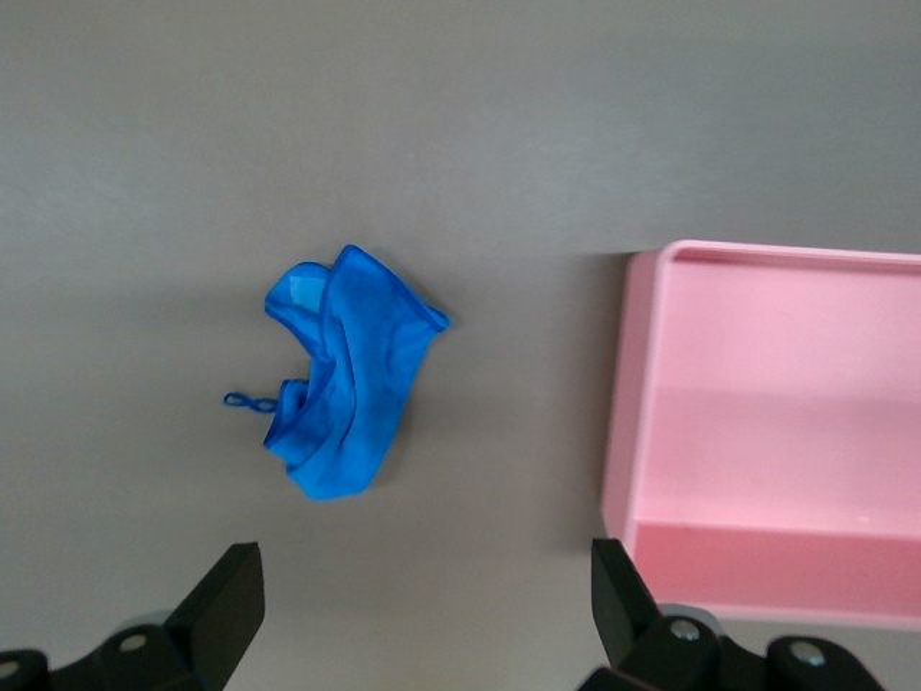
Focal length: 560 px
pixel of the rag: (x=356, y=383)
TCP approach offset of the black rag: no black rag visible
